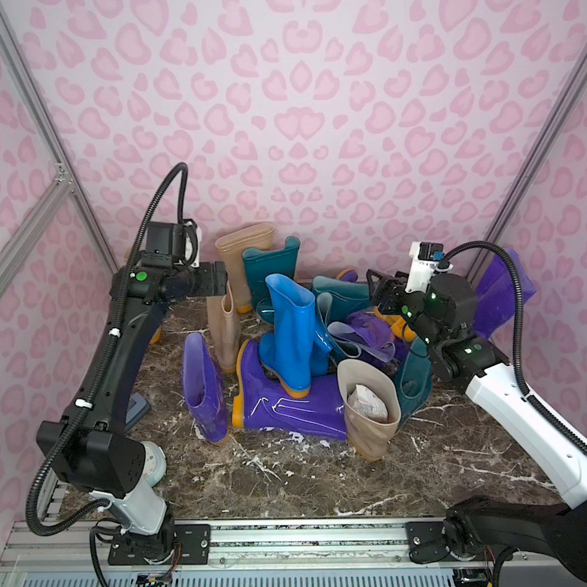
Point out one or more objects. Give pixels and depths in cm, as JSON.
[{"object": "purple boot lying centre", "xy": [260, 403], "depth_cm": 87.7}, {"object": "blue boot upright", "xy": [295, 351], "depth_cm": 81.0}, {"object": "beige boot with paper stuffing", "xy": [370, 391], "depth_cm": 74.7}, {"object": "teal boot standing at back", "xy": [259, 263], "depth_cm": 94.2}]
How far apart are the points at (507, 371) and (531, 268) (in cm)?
62.4
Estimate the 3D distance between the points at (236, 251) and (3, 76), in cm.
60.0
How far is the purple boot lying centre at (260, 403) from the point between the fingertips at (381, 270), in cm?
41.6
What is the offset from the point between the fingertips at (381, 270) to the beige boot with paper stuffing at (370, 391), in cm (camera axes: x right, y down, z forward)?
-2.3, 24.7, -0.1
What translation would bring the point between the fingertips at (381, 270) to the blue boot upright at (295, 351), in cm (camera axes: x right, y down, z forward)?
-17.3, 17.1, 6.2
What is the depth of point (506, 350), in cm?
110.1
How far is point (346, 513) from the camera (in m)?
0.789
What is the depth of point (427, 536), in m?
0.755
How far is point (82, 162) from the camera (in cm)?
95.1
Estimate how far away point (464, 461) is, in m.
0.860
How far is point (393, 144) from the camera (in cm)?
93.2
